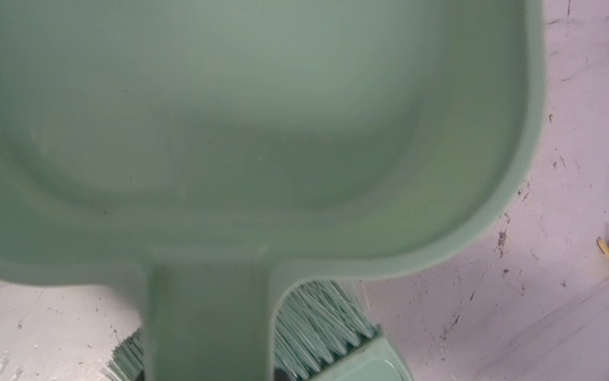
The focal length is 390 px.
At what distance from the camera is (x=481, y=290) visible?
48.2cm

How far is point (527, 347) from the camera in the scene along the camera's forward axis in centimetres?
54.5

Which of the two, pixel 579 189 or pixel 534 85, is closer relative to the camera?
pixel 534 85

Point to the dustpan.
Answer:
(197, 41)

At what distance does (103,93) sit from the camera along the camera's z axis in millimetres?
93

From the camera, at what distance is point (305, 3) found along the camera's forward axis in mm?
101

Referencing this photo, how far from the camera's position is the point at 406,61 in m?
0.11

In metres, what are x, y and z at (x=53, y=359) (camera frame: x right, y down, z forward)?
(-0.147, 0.093, 0.206)

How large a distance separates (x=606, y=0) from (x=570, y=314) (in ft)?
1.36

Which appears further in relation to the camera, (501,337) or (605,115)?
(605,115)

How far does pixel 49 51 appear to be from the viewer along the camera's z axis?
8.8 cm

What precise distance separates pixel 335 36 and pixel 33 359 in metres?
0.23

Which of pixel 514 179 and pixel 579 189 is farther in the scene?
pixel 579 189

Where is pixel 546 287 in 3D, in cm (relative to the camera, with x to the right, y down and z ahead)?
(28.7, 11.0, 57.1)

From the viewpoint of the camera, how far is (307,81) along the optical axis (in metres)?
0.10

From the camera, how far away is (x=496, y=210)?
0.291 ft

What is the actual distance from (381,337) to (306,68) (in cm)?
11.1
